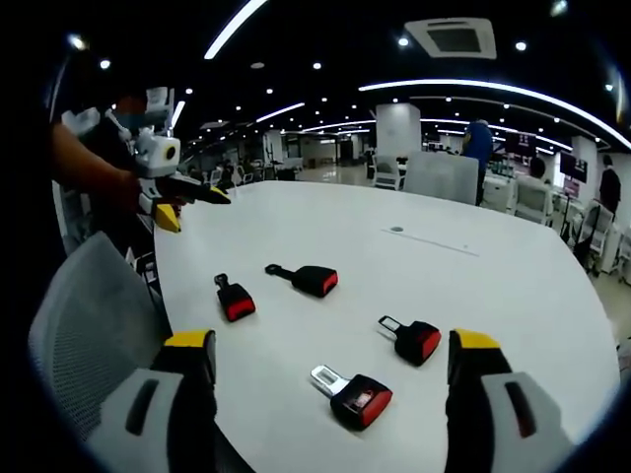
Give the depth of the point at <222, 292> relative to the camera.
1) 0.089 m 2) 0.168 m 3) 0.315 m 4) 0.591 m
3
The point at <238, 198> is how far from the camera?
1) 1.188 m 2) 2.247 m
1
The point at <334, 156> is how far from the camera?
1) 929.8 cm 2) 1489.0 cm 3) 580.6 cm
3
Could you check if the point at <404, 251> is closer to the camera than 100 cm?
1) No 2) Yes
2
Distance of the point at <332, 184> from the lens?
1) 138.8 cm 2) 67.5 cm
1
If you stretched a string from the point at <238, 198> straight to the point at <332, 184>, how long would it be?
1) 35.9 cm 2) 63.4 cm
2
